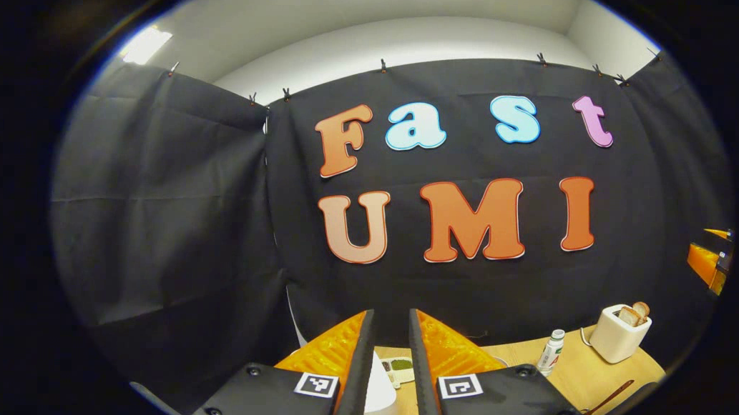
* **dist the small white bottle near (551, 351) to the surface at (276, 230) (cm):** 119.3
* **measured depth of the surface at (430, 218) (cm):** 76.3
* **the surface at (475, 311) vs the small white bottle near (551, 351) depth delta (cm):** 35.3
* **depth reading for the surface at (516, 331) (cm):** 58.5
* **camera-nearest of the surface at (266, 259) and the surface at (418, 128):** surface at (418, 128)
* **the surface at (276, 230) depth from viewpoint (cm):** 104.8
